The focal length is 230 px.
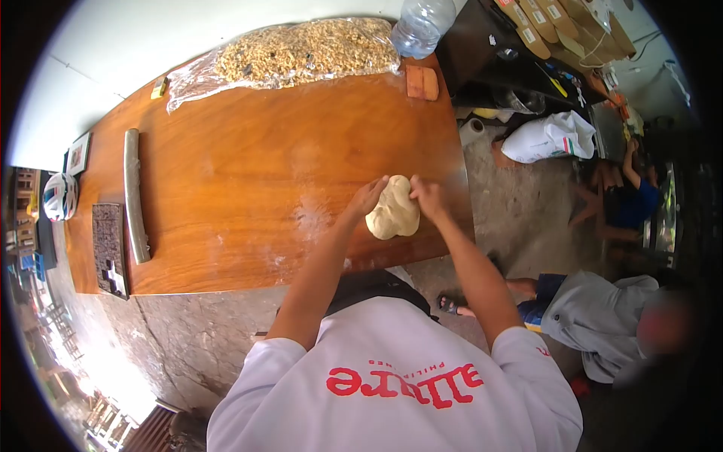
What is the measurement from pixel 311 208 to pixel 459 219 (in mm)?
465

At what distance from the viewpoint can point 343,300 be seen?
489 millimetres

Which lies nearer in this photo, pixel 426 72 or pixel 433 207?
pixel 433 207

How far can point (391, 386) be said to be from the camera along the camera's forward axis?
0.200 metres

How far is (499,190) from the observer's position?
5.119 feet

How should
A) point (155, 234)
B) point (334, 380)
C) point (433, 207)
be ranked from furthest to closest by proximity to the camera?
point (155, 234) → point (433, 207) → point (334, 380)

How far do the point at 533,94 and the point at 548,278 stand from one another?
1.101m

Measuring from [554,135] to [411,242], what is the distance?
1240 millimetres

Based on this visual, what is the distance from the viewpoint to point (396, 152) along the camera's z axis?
678 mm

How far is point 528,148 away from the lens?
49.25 inches

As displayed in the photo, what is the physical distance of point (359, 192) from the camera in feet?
1.802

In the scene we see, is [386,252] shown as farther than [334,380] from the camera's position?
Yes

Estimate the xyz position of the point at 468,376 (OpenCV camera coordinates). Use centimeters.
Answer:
(12.1, 17.1, 19.8)

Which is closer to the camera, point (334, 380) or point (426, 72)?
point (334, 380)

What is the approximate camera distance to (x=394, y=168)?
67.4 cm

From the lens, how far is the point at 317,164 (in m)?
0.654

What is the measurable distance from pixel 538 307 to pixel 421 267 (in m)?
0.829

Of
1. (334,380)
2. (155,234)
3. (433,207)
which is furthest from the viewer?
(155,234)

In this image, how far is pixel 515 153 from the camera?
1441mm

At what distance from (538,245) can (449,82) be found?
1.598 metres

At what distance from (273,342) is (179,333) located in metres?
1.900

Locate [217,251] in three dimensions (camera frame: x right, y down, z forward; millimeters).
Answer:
(-448, 86, 619)

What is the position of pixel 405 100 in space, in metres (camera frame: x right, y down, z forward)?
(0.146, -0.403, 0.671)
